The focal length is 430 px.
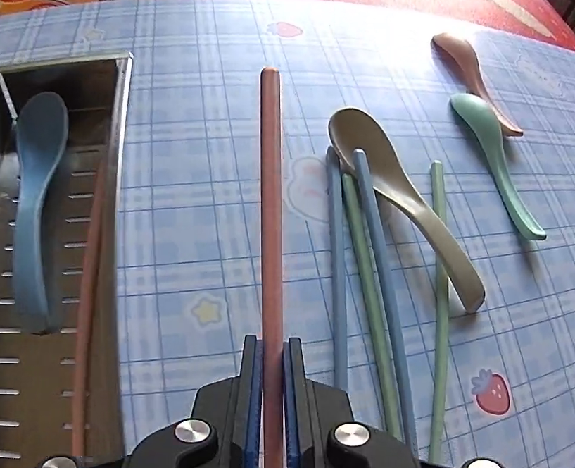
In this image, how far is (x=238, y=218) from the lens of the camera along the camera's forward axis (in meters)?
0.239

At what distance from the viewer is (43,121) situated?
22.4 centimetres

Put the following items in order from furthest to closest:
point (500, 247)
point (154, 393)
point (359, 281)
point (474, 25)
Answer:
1. point (474, 25)
2. point (500, 247)
3. point (359, 281)
4. point (154, 393)

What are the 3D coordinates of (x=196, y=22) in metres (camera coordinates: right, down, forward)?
(-0.075, -0.175, 0.325)

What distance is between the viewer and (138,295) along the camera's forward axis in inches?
8.14

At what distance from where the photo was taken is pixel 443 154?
297 millimetres

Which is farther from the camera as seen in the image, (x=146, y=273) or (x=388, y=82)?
(x=388, y=82)

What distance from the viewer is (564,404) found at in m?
0.217

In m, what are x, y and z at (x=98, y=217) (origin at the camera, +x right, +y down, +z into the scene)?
(-0.101, -0.009, 0.218)

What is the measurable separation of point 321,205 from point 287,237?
3.2 cm

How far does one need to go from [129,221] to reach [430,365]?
0.592ft

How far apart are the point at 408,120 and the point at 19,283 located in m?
0.276

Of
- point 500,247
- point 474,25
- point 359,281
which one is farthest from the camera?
point 474,25

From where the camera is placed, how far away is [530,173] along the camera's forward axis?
1.021ft

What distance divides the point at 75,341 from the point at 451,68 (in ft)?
1.206

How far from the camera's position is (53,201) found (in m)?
0.221

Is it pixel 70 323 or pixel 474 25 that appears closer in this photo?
pixel 70 323

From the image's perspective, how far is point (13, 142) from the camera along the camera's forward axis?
23.6 cm

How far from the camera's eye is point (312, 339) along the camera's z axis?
21.3 cm

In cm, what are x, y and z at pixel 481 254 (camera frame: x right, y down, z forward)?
(12.5, 1.3, 25.9)

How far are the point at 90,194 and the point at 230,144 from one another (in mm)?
91

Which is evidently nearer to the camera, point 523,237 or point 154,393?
point 154,393

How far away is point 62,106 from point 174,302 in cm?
13.7
